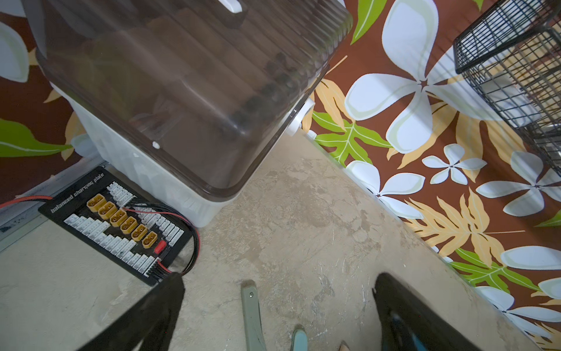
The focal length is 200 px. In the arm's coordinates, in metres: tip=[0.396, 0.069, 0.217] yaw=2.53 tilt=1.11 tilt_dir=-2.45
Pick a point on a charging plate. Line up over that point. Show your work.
Charging plate: pixel (115, 224)
Where the gripper would land: (203, 299)
Error right in the picture ≈ -0.112 m
Error up in the picture ≈ 0.066 m
Picture right, in the arm's axes = (cos(yaw), sin(yaw)) = (cos(2.53), sin(2.53)) = (-0.819, 0.574)
Picture up, in the arm's axes = (-sin(yaw), cos(yaw)) = (-0.574, -0.819)
Move = error right × picture right + error up × picture up = -0.112 × (-0.819, 0.574) + 0.066 × (-0.574, -0.819) = (0.054, -0.118) m
Goal = tip + move = (0.396, 0.069) + (0.054, -0.118) = (0.450, -0.049) m
Distance to move = √(0.054² + (-0.118)²) = 0.130 m
Lined up before moving (within 0.02 m)? 0.130 ≥ 0.02, so no
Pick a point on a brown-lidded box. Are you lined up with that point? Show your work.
Brown-lidded box: pixel (182, 91)
Where the gripper would land: (203, 299)
Error right in the picture ≈ -0.066 m
Error up in the picture ≈ 0.088 m
Picture right, in the arm's axes = (cos(yaw), sin(yaw)) = (cos(2.53), sin(2.53)) = (-0.819, 0.574)
Picture up, in the arm's axes = (-sin(yaw), cos(yaw)) = (-0.574, -0.819)
Move = error right × picture right + error up × picture up = -0.066 × (-0.819, 0.574) + 0.088 × (-0.574, -0.819) = (0.004, -0.110) m
Goal = tip + move = (0.396, 0.069) + (0.004, -0.110) = (0.400, -0.041) m
Distance to move = √(0.004² + (-0.110)²) = 0.110 m
Lined up (within 0.02 m)? 0.110 ≥ 0.02, so no
